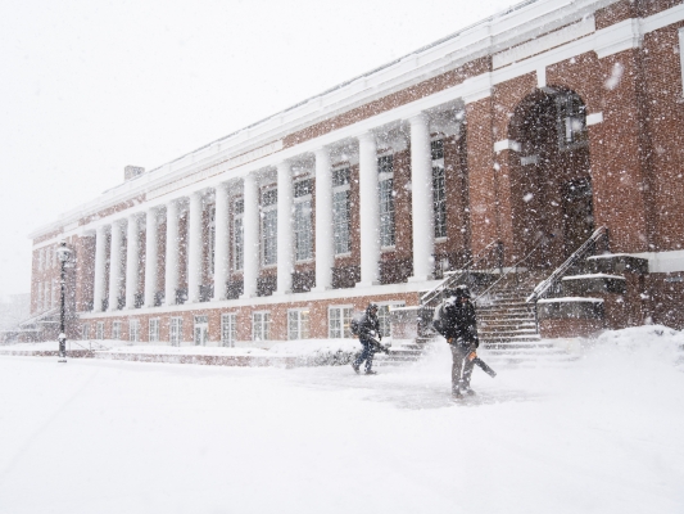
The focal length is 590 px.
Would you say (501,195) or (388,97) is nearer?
(501,195)

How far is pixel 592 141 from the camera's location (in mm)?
18639

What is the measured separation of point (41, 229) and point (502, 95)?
51479mm

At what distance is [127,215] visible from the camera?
1723 inches

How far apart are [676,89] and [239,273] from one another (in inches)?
1023

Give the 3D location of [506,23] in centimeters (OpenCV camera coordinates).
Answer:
(589, -836, 2122)

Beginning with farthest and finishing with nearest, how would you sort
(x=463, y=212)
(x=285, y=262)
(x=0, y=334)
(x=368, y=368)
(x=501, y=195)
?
(x=0, y=334)
(x=285, y=262)
(x=463, y=212)
(x=501, y=195)
(x=368, y=368)

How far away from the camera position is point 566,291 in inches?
594

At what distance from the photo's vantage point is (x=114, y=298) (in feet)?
149

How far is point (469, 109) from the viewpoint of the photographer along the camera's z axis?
22194 millimetres

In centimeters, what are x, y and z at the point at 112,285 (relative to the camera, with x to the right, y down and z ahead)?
(-1811, 227, 4591)

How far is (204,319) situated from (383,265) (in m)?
13.5

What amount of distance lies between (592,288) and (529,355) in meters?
2.49

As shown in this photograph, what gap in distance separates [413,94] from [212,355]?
13.1 metres

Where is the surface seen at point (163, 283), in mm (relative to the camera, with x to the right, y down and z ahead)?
(-13579, 2001, 44417)

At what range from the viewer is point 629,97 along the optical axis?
17813mm

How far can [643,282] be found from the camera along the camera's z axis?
16.7 metres

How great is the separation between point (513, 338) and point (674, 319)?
16.1 ft

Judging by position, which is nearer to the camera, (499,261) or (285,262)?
(499,261)

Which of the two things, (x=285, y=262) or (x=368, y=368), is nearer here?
(x=368, y=368)

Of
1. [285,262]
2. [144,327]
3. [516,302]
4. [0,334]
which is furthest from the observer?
[0,334]

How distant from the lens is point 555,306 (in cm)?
1415

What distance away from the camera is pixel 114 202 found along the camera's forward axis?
149 feet
